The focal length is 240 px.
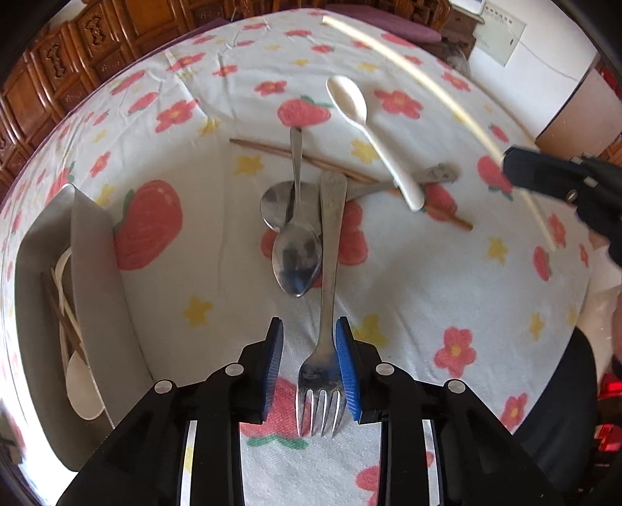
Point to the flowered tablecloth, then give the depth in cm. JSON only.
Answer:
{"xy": [428, 292], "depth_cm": 14.2}

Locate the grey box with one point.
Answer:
[93,272]

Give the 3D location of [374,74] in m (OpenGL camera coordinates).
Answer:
(0.078, 0.232, -0.217)

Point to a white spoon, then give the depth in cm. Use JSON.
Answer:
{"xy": [369, 132], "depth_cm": 17.9}

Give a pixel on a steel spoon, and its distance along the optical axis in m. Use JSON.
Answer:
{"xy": [297, 257], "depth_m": 0.134}

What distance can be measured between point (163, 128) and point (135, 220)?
0.371 feet

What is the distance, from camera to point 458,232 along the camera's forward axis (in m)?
0.156

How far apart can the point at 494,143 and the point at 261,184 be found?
0.880 feet

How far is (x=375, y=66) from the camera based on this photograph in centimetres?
22.5

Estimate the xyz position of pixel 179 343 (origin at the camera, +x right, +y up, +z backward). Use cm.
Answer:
(-8.4, -5.0, -13.0)

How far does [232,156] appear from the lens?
171 millimetres

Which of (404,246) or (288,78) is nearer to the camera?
(404,246)

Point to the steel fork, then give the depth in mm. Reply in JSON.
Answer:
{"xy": [325, 311], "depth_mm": 134}

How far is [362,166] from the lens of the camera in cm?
17.0

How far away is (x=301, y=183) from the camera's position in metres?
0.156

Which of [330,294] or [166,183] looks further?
[166,183]

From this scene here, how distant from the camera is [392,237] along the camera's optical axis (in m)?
0.153

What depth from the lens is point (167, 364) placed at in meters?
0.126

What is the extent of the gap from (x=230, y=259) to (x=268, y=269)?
0.026m

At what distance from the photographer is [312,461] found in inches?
4.36

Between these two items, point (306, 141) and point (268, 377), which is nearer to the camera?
point (268, 377)

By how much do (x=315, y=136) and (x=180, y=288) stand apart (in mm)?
156
